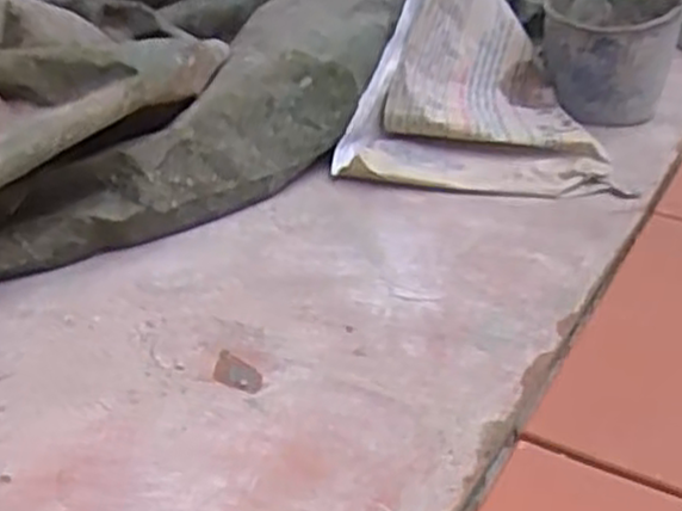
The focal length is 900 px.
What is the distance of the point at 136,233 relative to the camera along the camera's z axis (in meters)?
1.041

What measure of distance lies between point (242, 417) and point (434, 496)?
18.7 centimetres

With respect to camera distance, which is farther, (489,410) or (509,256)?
(509,256)

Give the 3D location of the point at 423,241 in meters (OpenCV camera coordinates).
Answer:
(0.101, -0.016, 1.108)

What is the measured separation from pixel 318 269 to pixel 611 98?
2.294 feet

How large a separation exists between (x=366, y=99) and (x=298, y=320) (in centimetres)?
51.4

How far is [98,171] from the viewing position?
0.995m

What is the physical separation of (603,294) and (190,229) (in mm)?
490

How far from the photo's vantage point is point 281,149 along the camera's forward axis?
1195mm

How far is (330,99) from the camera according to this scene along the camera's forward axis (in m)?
1.238

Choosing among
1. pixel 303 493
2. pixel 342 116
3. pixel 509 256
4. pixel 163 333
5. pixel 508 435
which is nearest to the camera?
pixel 303 493

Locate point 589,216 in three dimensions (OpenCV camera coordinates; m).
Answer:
(0.333, -0.051, 1.213)

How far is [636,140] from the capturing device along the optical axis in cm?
145.0

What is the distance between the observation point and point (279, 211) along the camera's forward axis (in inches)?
45.78

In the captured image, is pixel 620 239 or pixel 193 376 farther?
pixel 620 239

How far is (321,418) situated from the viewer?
793 millimetres

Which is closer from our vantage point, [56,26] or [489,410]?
[489,410]

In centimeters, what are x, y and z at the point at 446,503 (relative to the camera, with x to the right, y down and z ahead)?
(8.5, 19.9, 70.9)

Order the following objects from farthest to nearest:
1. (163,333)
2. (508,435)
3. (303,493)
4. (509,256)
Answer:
(509,256), (163,333), (508,435), (303,493)

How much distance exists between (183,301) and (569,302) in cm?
41.9

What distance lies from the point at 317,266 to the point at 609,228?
408mm

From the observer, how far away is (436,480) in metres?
0.734

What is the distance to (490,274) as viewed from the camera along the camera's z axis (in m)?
1.050
